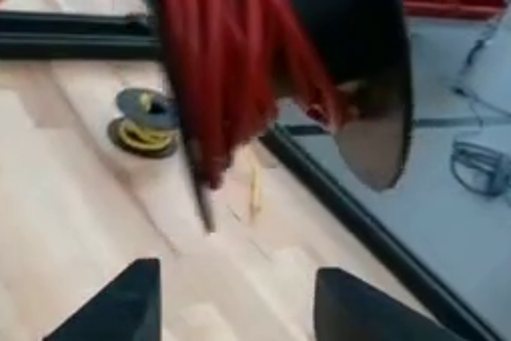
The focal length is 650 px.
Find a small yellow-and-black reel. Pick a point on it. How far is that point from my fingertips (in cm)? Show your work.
Where the fingertips would meet: pixel (244, 290), depth ≈ 10.9 cm
Small yellow-and-black reel: pixel (145, 127), depth ≈ 57.6 cm
Forward = object depth − fingertip depth = 57.6 − 10.9 = 46.7 cm
Right of the fingertips ≈ -4.2 cm
Down from the fingertips ≈ -6.5 cm
Total distance = √(forward² + right² + down²) = √(46.7² + (-4.2)² + (-6.5)²) = 47.3 cm
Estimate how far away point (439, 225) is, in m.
2.190
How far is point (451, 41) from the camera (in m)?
3.989
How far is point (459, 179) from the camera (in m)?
2.499
